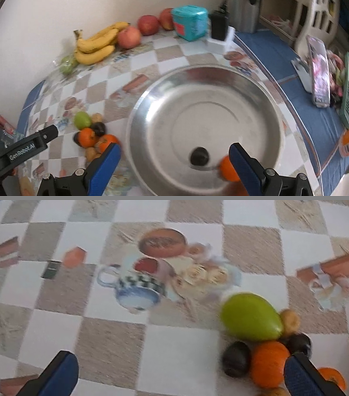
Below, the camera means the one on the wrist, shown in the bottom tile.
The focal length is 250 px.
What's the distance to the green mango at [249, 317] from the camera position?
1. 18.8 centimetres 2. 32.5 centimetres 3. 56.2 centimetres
1
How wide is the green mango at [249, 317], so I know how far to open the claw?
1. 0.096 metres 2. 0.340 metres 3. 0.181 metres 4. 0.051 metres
4
